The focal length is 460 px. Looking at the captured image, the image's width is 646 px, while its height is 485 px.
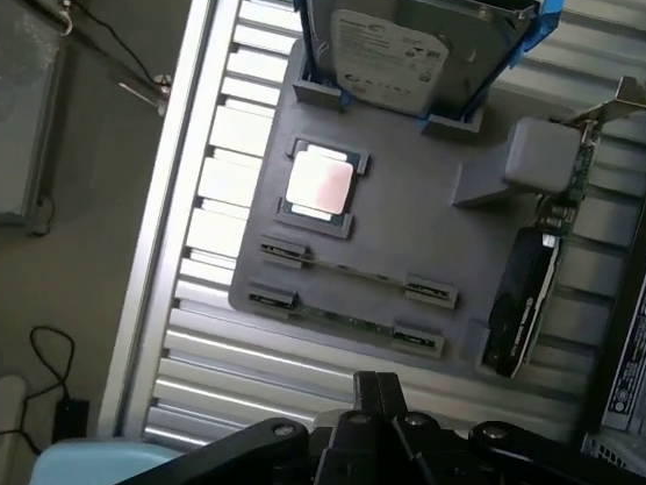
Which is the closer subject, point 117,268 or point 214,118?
point 214,118

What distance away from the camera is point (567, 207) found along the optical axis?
0.26m

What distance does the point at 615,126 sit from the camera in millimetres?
337

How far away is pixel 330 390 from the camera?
13.84 inches

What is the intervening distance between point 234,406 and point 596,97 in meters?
0.36

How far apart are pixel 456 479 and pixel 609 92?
0.36m

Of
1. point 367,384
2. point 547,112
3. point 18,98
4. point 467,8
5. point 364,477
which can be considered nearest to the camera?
point 364,477

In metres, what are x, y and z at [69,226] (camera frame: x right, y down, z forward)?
(-0.675, -0.043, 1.232)

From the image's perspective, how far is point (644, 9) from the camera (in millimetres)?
335

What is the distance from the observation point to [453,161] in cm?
33.6

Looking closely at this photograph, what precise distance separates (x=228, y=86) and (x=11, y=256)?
3.898 feet

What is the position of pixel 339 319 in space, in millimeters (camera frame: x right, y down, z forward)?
(13, 58, 343)

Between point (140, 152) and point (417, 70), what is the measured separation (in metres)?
1.10

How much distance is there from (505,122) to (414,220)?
9.8 cm

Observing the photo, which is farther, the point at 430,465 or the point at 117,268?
the point at 117,268

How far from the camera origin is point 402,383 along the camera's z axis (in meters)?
0.35

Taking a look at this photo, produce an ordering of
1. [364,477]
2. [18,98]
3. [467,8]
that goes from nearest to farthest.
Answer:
1. [364,477]
2. [467,8]
3. [18,98]

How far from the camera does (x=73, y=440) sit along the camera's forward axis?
0.33 meters

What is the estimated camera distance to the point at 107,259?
1227 mm

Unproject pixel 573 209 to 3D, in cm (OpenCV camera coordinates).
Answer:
(14.3, -1.9, 25.6)

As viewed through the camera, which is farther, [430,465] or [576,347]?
[576,347]

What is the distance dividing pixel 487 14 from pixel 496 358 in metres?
0.20

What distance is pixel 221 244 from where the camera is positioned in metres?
0.35
